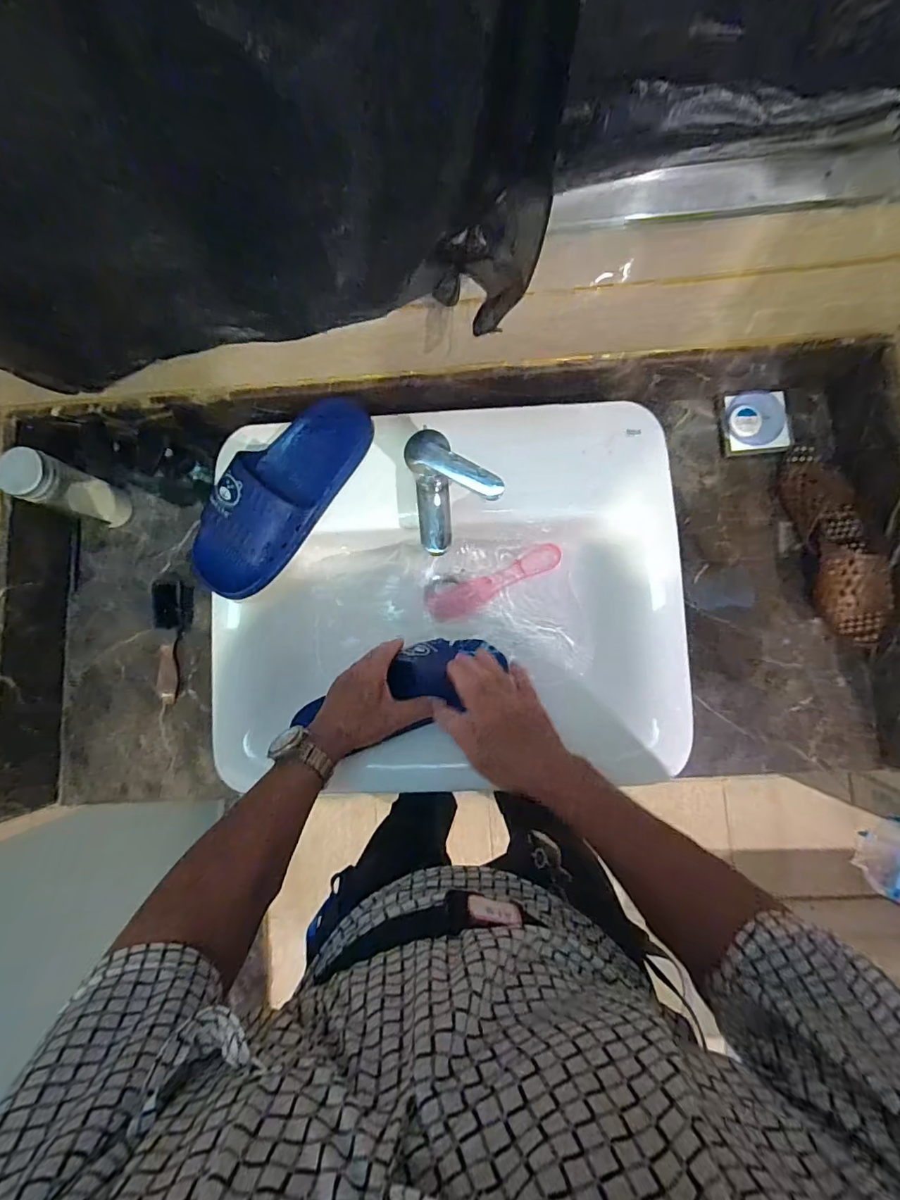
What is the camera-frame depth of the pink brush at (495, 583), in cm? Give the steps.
Opposite edges: (428, 612), (562, 555)
Real size across the view ~ 19.3 cm
Apparent size = sqrt((562 - 428)**2 + (612 - 555)**2) = 146 px
Focal length ~ 500 px
Depth = focal length * real size / apparent size = 500 * 19.3 / 146 = 66.1 cm
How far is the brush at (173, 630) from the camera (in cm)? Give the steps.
Opposite edges: (173, 580), (173, 704)
Real size across the view ~ 16.8 cm
Apparent size = 704 - 580 = 124 px
Depth = focal length * real size / apparent size = 500 * 16.8 / 124 = 67.7 cm
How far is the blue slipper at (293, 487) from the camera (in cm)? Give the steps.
Opposite edges: (350, 399), (212, 592)
Real size across the view ~ 26.7 cm
Apparent size = sqrt((350 - 212)**2 + (592 - 399)**2) = 237 px
Depth = focal length * real size / apparent size = 500 * 26.7 / 237 = 56.3 cm
